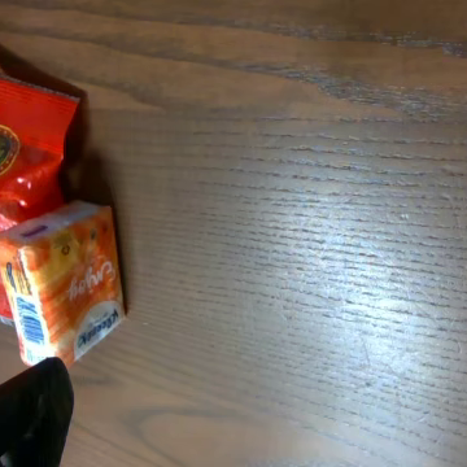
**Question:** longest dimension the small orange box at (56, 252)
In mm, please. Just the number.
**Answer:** 75

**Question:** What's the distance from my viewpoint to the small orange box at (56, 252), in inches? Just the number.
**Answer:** 7.4

